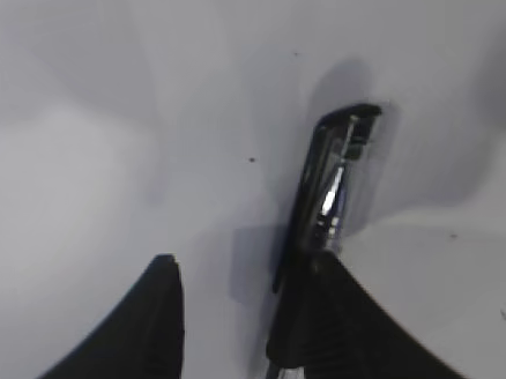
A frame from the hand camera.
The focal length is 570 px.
Q: in the end effector's frame, how should the end effector translate to align with the pen @ (325, 206) (cm)? Just the number. Count right and up as positive. Answer: (+2.0, +0.7)
Determine the axial distance between the fingertips and the pen @ (325, 206). Measure in cm. Just the number. Answer: 1.4
